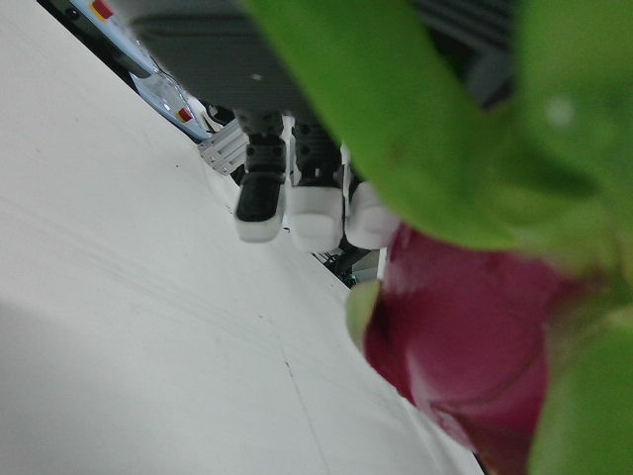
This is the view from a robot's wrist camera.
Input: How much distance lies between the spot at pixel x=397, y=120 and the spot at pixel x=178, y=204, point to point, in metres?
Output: ~0.498 metres
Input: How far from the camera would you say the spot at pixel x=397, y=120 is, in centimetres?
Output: ~7.9 centimetres
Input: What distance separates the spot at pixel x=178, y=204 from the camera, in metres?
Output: ~0.544 metres
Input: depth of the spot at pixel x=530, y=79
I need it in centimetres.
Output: ~6.9 centimetres
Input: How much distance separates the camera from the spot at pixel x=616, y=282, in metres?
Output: ~0.084 metres
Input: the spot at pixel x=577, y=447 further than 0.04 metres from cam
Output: Yes
